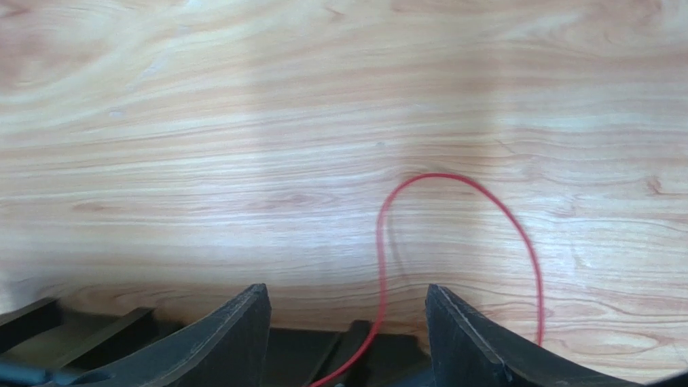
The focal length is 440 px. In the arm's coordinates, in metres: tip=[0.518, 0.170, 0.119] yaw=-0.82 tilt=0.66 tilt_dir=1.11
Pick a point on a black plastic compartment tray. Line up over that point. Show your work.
Black plastic compartment tray: pixel (41, 328)
Spot straight below the gripper: (394, 228)
Gap right in the image ≈ -0.244 m
Gap up in the image ≈ -0.080 m
Image right, in the arm's axes = (cos(yaw), sin(yaw)) = (cos(-0.82), sin(-0.82)) = (0.682, -0.731)
Image up, in the arm's axes = (-sin(yaw), cos(yaw)) = (0.731, 0.682)
Move = gap right · image right + gap up · image up = -0.244 · (0.682, -0.731) + (-0.080) · (0.731, 0.682) = (-0.225, 0.124) m
Goal = tip + move = (0.518, 0.170) + (-0.225, 0.124) = (0.293, 0.294) m
Distance to move = √((-0.225)² + 0.124²) = 0.257 m
Lined up before moving (within 0.02 m)? 0.257 ≥ 0.02, so no
